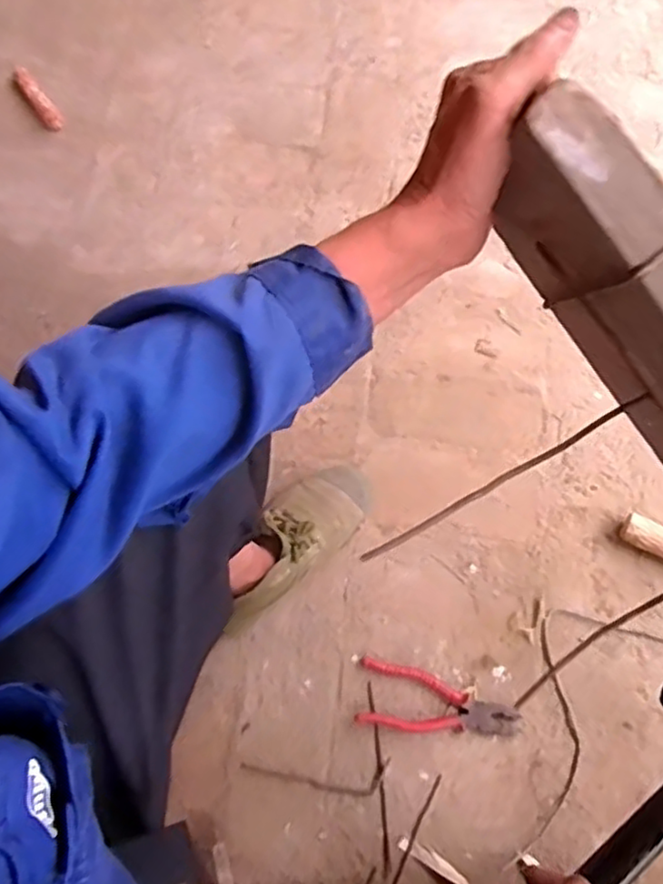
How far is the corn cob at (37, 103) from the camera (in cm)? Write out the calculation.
Edges: (14, 68), (60, 130)
Real size across the line of sight ≈ 12.7 cm
Apparent size = √((60 - 14)² + (130 - 68)²) = 77 px
Focal length ≈ 680 px
Depth = focal length × real size / apparent size = 680 × 12.7 / 77 = 112.2 cm
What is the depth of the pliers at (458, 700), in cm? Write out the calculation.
Edges: (371, 705), (514, 735)
Real size across the line of sight ≈ 17.4 cm
Apparent size = √((514 - 371)² + (735 - 705)²) = 146 px
Depth = focal length × real size / apparent size = 680 × 17.4 / 146 = 81.0 cm
